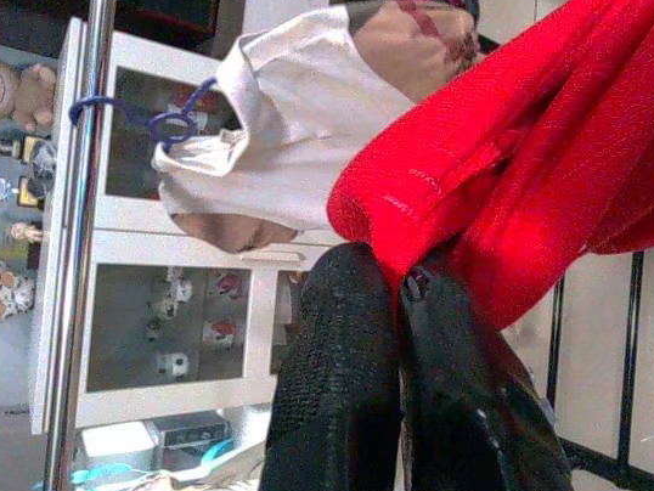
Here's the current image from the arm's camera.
farther one between point [333, 266] and point [249, 371] = point [249, 371]
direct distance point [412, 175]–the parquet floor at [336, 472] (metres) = not visible
3D distance between point [293, 209] and point [480, 187] (metres) = 0.486
measured distance the red cloth at [534, 154] to point [523, 282] (metres) = 0.024
